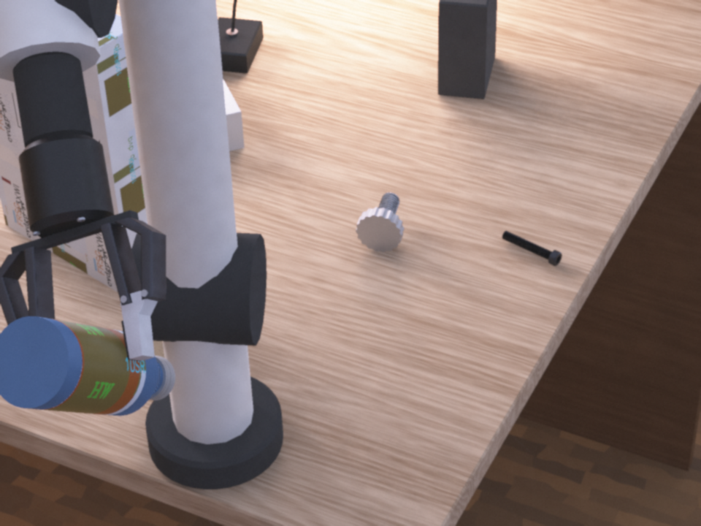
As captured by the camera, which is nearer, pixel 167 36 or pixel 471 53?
pixel 167 36

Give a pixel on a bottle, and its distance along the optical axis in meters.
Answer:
(77,369), 0.996 meters

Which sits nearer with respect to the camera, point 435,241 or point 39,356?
point 39,356

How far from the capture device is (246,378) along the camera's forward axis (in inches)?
57.56

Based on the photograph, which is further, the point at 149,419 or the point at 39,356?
the point at 149,419

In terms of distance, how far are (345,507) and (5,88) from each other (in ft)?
1.741

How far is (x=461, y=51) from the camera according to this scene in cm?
189.3

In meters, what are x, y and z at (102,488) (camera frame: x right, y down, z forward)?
(-0.389, 0.353, 2.635)

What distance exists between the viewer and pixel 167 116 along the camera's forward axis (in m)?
1.257

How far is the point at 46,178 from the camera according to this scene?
1.068 metres

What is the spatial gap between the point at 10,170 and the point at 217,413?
0.408 m

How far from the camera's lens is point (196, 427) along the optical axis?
1471 millimetres

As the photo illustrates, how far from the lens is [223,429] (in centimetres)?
147.1

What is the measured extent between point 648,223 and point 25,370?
1504 mm

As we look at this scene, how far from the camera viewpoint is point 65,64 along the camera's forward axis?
43.06 inches

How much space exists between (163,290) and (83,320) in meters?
0.617

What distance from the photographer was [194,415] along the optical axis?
4.793 feet

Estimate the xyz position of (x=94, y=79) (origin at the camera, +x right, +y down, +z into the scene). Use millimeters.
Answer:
(-230, -165, 1513)
